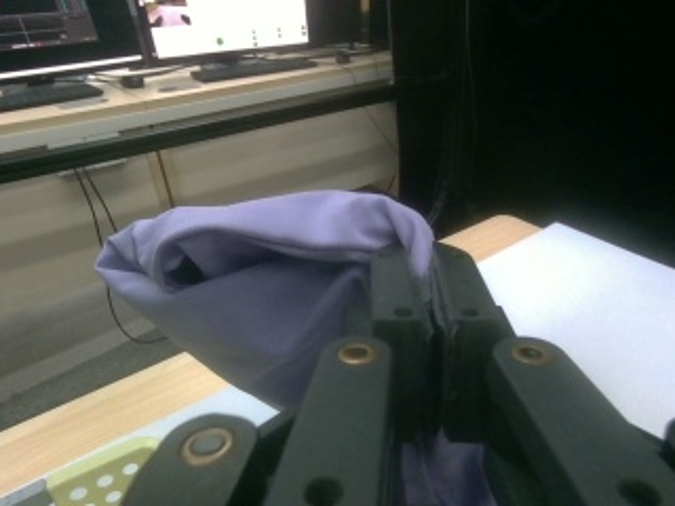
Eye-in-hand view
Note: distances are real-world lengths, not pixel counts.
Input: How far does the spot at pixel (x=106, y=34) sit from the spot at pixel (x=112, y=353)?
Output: Estimated: 3.3 ft.
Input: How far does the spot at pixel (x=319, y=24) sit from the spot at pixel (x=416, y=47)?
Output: Estimated: 2.0 ft.
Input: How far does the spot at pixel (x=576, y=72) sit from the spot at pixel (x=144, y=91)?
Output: Estimated: 4.1 ft.
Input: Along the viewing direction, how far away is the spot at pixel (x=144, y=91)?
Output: The depth is 4.7 ft.
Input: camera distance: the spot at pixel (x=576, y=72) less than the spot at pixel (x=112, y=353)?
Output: yes
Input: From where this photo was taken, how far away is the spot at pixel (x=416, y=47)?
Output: The depth is 4.6 ft.
